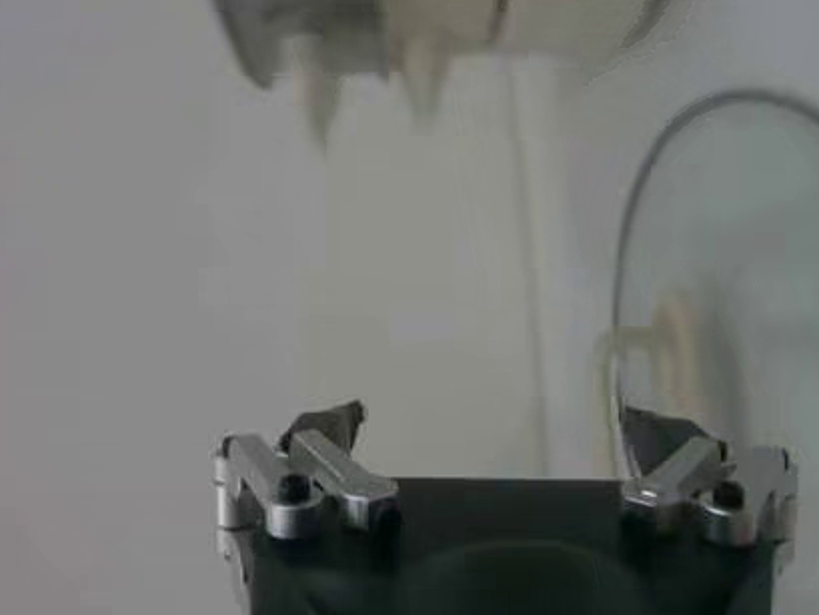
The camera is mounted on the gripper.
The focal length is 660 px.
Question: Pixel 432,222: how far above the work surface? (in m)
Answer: 0.093

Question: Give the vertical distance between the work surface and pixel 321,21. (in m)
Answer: 0.176

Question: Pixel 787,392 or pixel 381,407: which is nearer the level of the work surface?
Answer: pixel 787,392

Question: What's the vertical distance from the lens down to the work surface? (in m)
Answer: 0.170

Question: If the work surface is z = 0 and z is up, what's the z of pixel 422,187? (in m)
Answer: 0.100

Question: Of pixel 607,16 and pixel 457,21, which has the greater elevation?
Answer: pixel 457,21

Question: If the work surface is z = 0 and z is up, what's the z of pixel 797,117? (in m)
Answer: 0.000

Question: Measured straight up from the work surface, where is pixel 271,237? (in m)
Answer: 0.256

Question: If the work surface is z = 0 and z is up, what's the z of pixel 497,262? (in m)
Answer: 0.030

